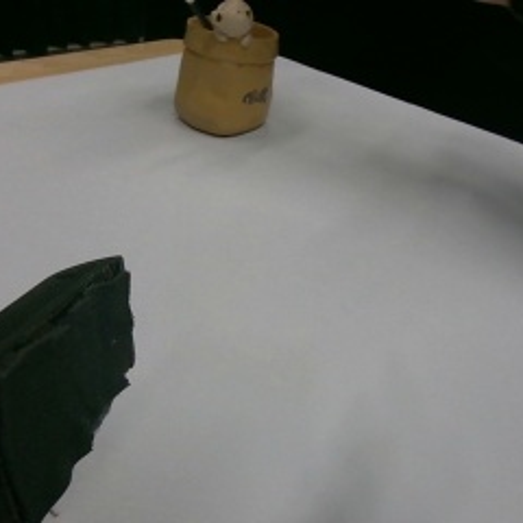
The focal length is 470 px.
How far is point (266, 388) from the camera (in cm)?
20.4
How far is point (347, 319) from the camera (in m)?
0.249
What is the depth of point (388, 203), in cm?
36.0
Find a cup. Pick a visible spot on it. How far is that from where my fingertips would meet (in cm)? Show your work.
Where the fingertips would meet: pixel (354, 293), depth ~ 11.4 cm
Cup: pixel (225, 77), depth ~ 36.7 cm
Forward = object depth - fingertip depth = 36.7 - 11.4 = 25.3 cm
Right of the fingertips ~ -7.8 cm
Down from the fingertips ~ -15.1 cm
Straight-line distance = sqrt(forward**2 + right**2 + down**2) = sqrt(25.3**2 + (-7.8)**2 + (-15.1)**2) = 30.5 cm
